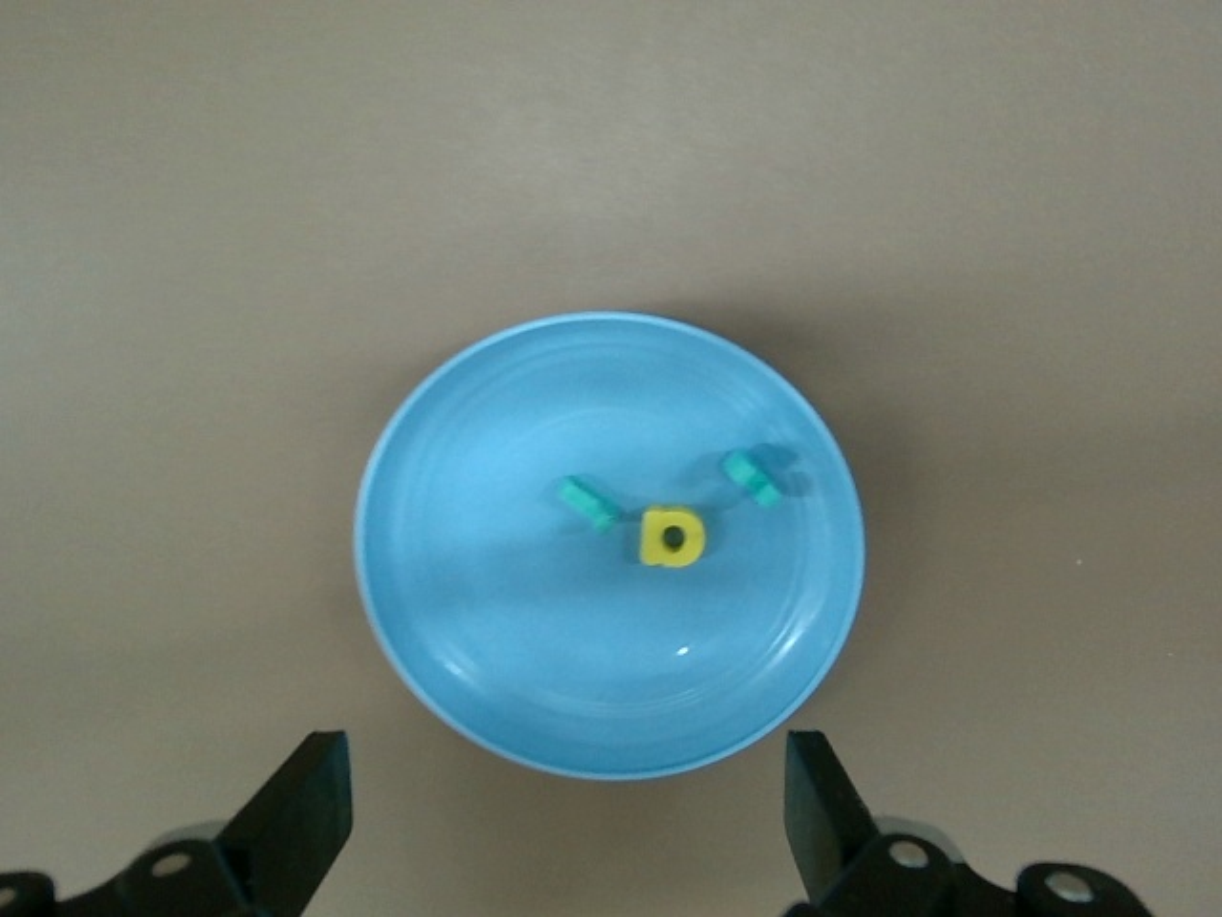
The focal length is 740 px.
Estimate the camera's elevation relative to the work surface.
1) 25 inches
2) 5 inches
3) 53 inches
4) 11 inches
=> 4) 11 inches
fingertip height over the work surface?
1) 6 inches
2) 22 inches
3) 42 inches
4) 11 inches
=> 1) 6 inches
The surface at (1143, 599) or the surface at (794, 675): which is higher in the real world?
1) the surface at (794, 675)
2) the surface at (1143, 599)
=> 1) the surface at (794, 675)
